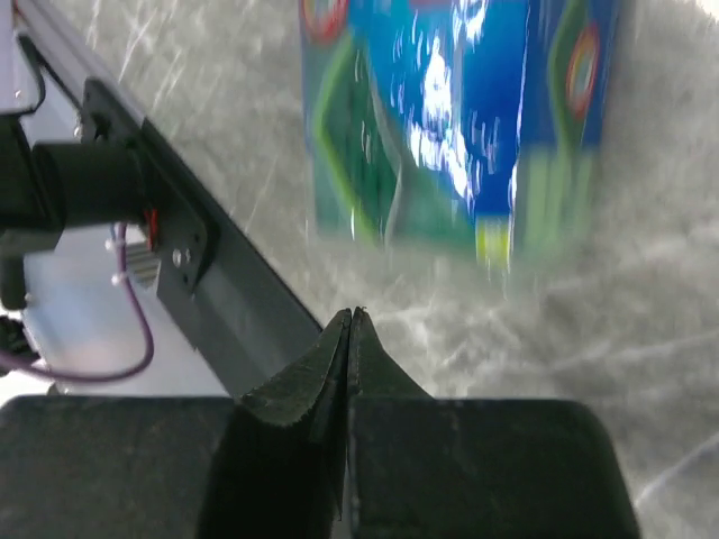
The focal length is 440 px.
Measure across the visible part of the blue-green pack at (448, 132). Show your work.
Actual span ~ 8.8 cm
Endpoints: (306, 132), (600, 132)
Span in pixels = 600 - 306 = 294 px
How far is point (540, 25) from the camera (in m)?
0.093
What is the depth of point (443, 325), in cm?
19.7
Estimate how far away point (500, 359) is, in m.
0.182
